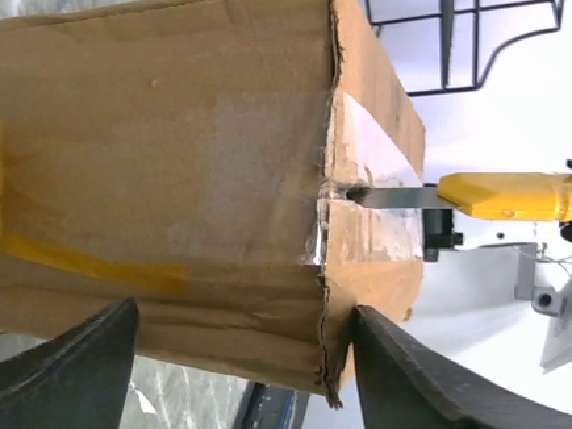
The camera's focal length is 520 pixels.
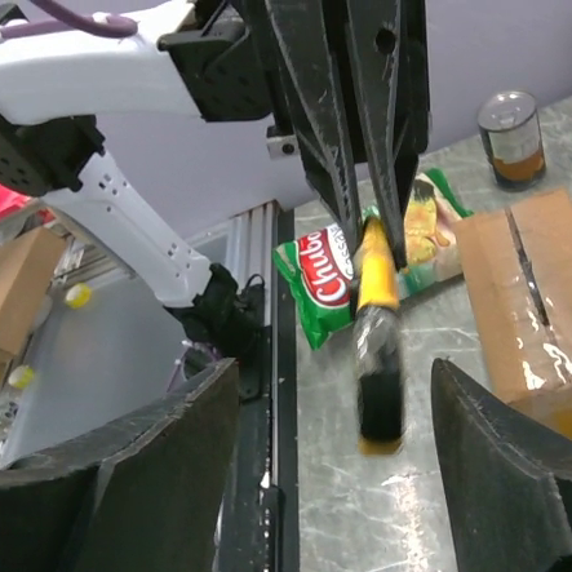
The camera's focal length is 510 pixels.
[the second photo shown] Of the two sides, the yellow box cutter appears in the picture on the right.
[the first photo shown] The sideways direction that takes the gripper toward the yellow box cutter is right.
